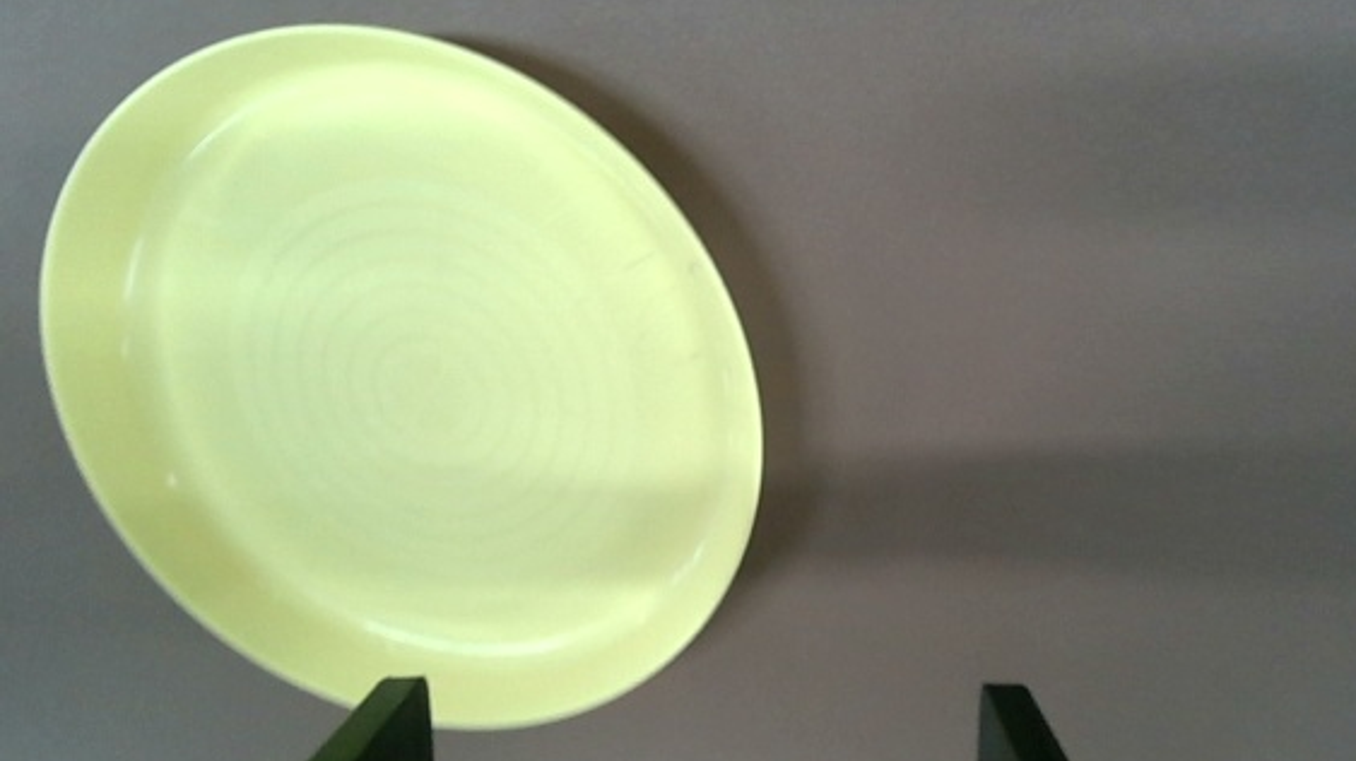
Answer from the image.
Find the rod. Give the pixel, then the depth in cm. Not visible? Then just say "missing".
missing
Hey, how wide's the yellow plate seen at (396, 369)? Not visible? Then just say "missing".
About 18.5 centimetres.
